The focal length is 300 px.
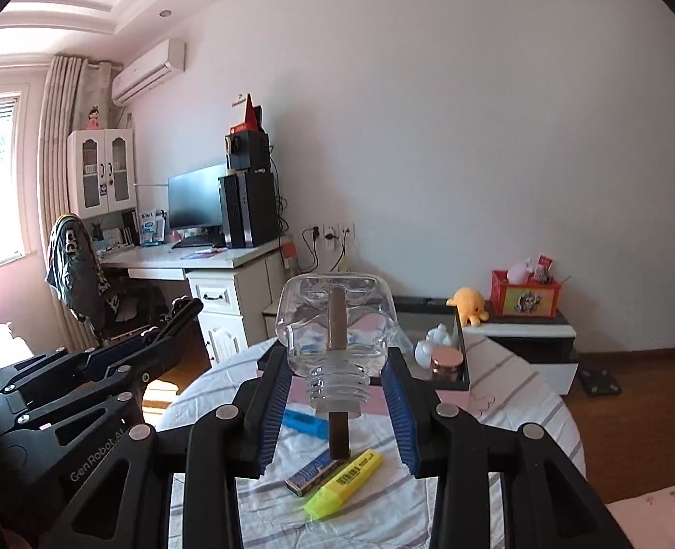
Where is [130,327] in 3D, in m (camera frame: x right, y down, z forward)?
(-1.292, 0.321, 1.514)

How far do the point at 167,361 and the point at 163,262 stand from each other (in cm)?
147.0

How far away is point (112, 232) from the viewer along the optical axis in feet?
6.471

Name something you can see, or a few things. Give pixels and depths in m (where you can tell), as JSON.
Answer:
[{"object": "clear glass bottle", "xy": [335, 333]}, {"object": "small blue carton", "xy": [311, 473], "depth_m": 0.253}, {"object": "brown stick", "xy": [339, 436], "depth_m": 0.103}, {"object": "yellow highlighter", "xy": [345, 488], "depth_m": 0.233}, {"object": "blue highlighter", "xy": [306, 422], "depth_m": 0.328}]

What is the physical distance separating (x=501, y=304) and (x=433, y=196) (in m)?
0.623

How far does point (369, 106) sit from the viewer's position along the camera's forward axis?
1374 millimetres

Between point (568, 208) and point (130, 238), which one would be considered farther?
point (130, 238)

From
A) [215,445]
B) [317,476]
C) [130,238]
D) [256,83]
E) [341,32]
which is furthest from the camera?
[130,238]

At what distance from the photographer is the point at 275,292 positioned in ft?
5.051

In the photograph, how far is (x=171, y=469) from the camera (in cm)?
6.0

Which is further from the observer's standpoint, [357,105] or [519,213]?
[357,105]

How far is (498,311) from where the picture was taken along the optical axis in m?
1.253

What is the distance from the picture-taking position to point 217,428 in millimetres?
68

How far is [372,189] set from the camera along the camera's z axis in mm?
1493

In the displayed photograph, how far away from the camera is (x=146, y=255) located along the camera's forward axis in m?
1.629

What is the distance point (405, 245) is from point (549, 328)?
840mm

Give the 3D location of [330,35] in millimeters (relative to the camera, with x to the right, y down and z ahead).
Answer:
(-32, -1367, 1300)

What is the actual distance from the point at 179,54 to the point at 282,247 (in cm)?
173.5
